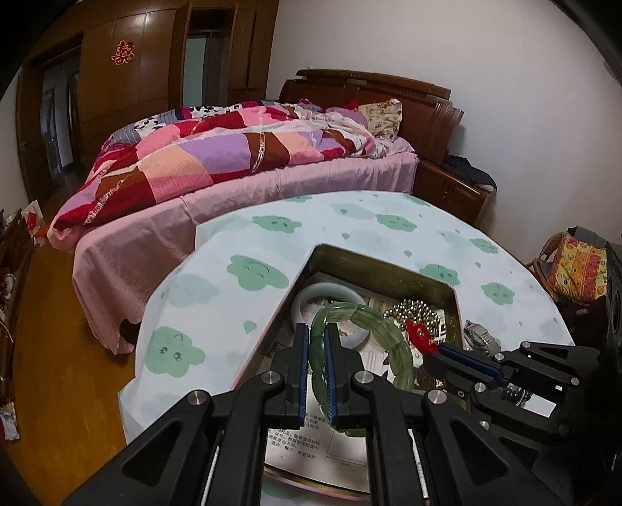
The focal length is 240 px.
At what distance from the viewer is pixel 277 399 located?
72mm

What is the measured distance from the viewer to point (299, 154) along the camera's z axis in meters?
0.933

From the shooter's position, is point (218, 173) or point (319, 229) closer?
point (319, 229)

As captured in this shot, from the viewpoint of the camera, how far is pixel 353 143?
116.4cm

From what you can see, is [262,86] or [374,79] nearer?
[374,79]

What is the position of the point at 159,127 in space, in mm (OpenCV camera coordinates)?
(-948, -872, 1054)

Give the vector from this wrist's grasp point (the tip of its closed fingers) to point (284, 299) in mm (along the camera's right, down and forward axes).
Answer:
(-20, -13, 36)

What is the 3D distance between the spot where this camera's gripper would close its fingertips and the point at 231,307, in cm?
10.5

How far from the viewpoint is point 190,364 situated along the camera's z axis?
0.156 m

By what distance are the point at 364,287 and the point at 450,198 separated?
1.471 metres

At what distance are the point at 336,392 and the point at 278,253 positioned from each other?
21.3 centimetres

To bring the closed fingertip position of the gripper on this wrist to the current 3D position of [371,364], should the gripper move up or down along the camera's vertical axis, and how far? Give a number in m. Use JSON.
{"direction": "down", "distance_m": 0.045}

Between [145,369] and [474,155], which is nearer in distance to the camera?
[145,369]

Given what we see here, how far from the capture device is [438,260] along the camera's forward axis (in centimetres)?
30.9

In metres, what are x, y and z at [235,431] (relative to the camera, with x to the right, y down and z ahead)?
(-0.021, 0.044, 0.052)

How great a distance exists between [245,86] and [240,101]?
22.5 cm

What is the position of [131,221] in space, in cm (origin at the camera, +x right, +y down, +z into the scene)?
(-52.4, -13.7, 53.6)

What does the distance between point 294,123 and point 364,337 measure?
1.238m

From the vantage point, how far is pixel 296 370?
0.082m

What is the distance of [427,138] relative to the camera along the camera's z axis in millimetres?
1394

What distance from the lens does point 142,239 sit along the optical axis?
1.861 feet

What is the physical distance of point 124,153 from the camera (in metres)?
0.738

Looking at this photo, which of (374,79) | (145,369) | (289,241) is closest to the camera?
(145,369)

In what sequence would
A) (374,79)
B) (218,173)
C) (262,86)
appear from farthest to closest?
(262,86) → (374,79) → (218,173)

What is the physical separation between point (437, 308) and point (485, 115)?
1.860 m

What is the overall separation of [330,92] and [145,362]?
2.455 metres

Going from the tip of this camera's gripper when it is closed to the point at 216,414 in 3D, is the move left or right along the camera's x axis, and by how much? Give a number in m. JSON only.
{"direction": "left", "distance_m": 0.031}
